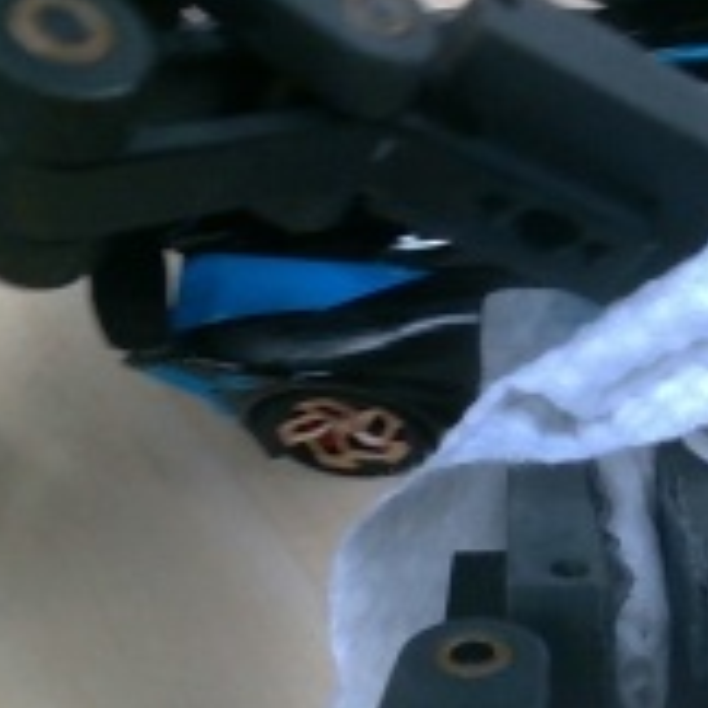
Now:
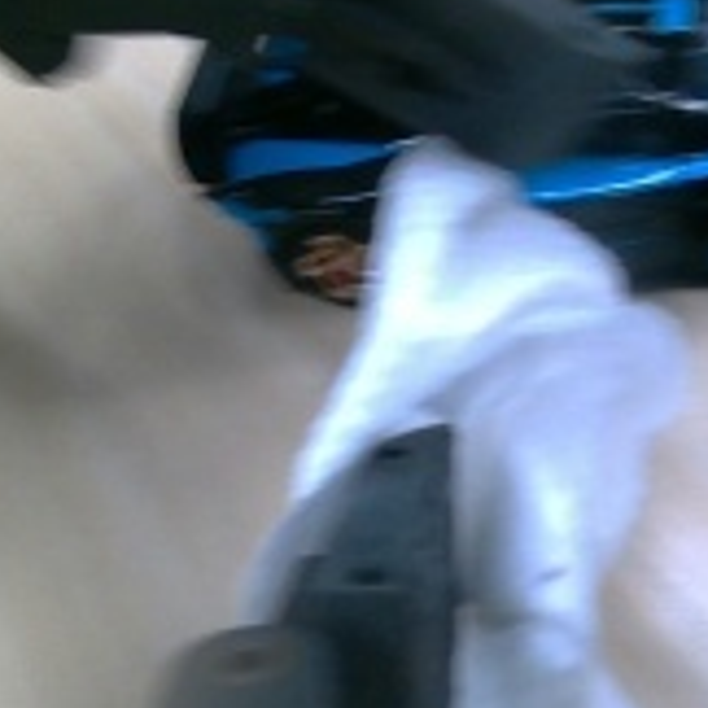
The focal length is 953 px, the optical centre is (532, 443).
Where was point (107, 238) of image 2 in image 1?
[45, 366]
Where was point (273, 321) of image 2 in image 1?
[252, 489]
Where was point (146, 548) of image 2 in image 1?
out of view
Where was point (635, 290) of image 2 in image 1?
out of view
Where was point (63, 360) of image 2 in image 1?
out of view
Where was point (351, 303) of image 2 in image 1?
[358, 469]
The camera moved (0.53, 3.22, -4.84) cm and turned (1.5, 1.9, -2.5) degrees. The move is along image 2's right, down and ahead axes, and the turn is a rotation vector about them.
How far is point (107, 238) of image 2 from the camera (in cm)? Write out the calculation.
Match in image 1: (45, 366)
Lens distortion: small
Without the rotation = (45, 366) rotated by (-1.5, -1.9, 2.5) degrees = (9, 368)
Shift in y = 368 - 238 = 130 px
Pixels from centre = 368 - 443 = -75 px
Depth = (focal length * move down - pixels from centre * move ahead) / shift = (953 * 3.22 - (-75) * (-4.84)) / 130 = (3068.66 - 363) / 130 = 2705.66 / 130 = 20.8 cm
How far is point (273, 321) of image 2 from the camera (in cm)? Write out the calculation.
Match in image 1: (252, 489)
Lens distortion: small
Without the rotation = (252, 489) rotated by (-1.5, -1.9, 2.5) degrees = (215, 502)
Shift in y = 502 - 321 = 181 px
Pixels from centre = 502 - 443 = 59 px
Depth = (focal length * move down - pixels from centre * move ahead) / shift = (953 * 3.22 - 59 * (-4.84)) / 181 = (3068.66 - (-285.56)) / 181 = 3354.22 / 181 = 18.5 cm
